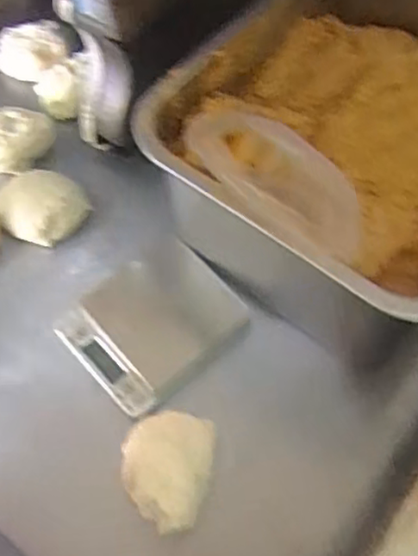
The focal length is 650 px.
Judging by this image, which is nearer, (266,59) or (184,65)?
(184,65)

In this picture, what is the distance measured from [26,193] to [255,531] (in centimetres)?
35.6

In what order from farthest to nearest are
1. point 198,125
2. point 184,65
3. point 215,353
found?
point 215,353, point 184,65, point 198,125

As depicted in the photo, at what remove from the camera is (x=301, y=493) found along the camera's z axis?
1.896ft

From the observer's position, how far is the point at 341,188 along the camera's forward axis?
319 millimetres

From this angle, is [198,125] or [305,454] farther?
[305,454]

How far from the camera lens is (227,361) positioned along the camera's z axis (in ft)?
1.829

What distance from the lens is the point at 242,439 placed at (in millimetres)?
580

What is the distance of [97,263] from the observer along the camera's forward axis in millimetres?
564

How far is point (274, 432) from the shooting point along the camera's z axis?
574 millimetres

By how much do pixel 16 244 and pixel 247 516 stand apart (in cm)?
31.5

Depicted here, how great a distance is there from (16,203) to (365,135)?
302mm

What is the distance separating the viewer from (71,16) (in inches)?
18.35

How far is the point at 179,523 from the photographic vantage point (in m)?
0.439

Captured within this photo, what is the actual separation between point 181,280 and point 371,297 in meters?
0.208

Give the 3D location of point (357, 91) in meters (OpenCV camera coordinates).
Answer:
(0.132, -0.166, 0.559)

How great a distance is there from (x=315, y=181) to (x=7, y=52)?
0.441 meters

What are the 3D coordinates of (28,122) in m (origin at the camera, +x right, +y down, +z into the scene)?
(-0.163, -0.141, 0.583)

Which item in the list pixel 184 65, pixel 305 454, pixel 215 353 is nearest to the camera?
pixel 184 65

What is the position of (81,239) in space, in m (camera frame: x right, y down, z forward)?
(-0.112, -0.034, 0.571)

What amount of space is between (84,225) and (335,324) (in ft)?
0.761

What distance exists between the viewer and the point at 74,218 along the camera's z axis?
0.550 m

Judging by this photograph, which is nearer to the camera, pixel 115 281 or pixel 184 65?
pixel 184 65
